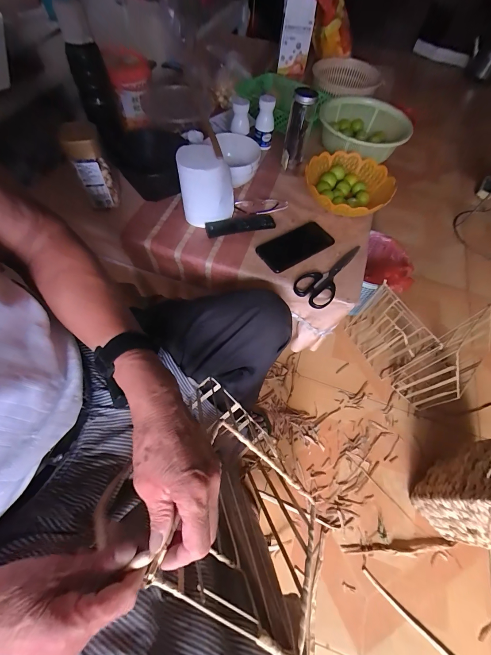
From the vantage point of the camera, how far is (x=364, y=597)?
656 millimetres

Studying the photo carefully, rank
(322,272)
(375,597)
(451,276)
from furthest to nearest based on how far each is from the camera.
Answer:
(451,276), (375,597), (322,272)

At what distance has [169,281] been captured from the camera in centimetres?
65.2

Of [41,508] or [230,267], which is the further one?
[230,267]

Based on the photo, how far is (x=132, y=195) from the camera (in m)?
0.751

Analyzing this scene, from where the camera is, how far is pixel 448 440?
0.847 m

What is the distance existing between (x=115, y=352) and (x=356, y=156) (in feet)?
2.315

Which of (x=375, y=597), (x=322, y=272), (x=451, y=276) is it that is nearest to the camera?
(x=322, y=272)

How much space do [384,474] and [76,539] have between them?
77.7 centimetres

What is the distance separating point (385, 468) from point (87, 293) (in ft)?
2.862

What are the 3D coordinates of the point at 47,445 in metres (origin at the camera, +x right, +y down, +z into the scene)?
(-0.191, 0.114, 0.269)

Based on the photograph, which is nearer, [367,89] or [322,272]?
[322,272]

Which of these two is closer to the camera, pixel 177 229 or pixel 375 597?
pixel 177 229

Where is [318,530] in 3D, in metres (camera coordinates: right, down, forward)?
(0.187, 0.519, 0.709)

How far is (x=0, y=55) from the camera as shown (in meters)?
0.549

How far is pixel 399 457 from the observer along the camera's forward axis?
2.660 ft

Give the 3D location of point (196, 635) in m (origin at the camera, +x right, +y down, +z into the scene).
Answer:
(-0.050, 0.314, 0.283)

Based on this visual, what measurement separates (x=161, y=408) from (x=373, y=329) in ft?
2.903

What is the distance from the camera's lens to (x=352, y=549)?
695 millimetres

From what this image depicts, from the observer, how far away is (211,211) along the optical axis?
547mm

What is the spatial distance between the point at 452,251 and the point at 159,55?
4.582 feet

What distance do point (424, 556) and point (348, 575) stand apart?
202 millimetres

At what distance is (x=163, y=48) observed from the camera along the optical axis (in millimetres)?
964
